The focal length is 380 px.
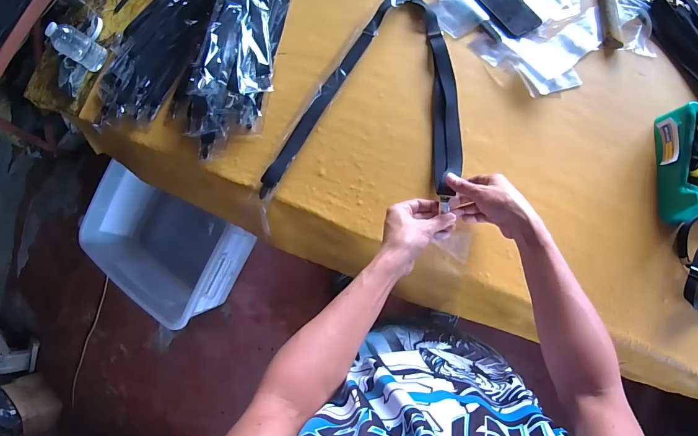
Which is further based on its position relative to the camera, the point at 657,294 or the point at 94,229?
the point at 94,229

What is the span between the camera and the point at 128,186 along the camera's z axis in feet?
3.92

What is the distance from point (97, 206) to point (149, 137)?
674 millimetres

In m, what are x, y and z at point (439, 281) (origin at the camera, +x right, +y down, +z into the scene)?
(0.138, 0.098, 0.569)

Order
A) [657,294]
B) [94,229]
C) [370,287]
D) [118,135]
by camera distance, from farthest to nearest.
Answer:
1. [94,229]
2. [118,135]
3. [657,294]
4. [370,287]

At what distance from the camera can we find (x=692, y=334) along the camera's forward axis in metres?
0.45

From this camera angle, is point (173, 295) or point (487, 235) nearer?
point (487, 235)

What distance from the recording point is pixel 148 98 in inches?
25.20

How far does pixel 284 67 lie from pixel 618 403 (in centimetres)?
68.0

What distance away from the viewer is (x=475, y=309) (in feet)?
1.88

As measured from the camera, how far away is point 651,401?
46.42 inches

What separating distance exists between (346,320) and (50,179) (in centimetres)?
174.8

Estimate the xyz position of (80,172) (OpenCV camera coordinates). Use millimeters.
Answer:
(-1260, -236, 1451)

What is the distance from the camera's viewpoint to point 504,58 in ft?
1.87

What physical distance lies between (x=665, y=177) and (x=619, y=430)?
0.46m

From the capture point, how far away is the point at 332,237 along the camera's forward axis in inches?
23.82

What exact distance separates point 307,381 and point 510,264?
1.120ft

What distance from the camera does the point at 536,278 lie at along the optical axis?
1.283 feet

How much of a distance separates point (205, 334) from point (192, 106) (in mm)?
1006

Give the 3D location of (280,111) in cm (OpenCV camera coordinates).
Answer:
(-11.7, -17.9, 61.8)

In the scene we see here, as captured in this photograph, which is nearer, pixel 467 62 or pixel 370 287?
pixel 370 287

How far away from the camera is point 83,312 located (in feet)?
4.36

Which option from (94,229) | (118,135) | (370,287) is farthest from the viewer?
(94,229)
